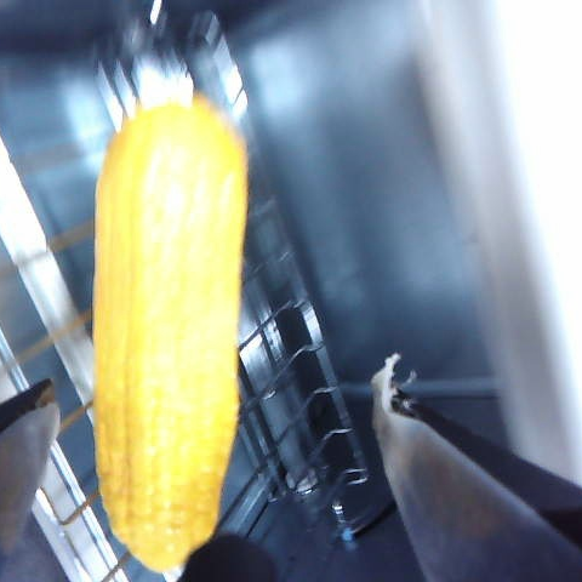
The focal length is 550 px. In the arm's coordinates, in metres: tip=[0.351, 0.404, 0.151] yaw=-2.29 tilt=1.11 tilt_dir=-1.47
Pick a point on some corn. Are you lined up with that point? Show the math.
Corn: pixel (170, 329)
Spot straight below the gripper: (116, 404)
Error right in the image ≈ 0.003 m
Error up in the image ≈ 0.020 m
Image right, in the arm's axes = (cos(yaw), sin(yaw)) = (cos(-2.29), sin(-2.29)) = (-0.659, -0.752)
Image up, in the arm's axes = (-sin(yaw), cos(yaw)) = (0.752, -0.659)
Move = error right × image right + error up × image up = 0.003 × (-0.659, -0.752) + 0.020 × (0.752, -0.659) = (0.013, -0.015) m
Goal = tip + move = (0.351, 0.404) + (0.013, -0.015) = (0.364, 0.389) m
Length of the move = √(0.013² + (-0.015)²) = 0.01985 m
Lined up (within 0.02 m)? 0.01985 < 0.02, so yes
